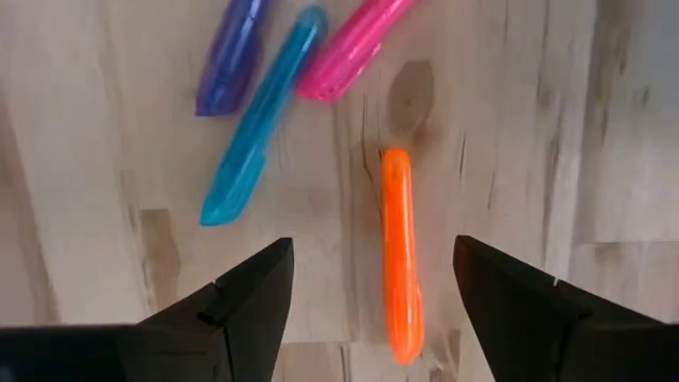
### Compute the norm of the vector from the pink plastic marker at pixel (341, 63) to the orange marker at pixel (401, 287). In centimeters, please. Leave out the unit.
9

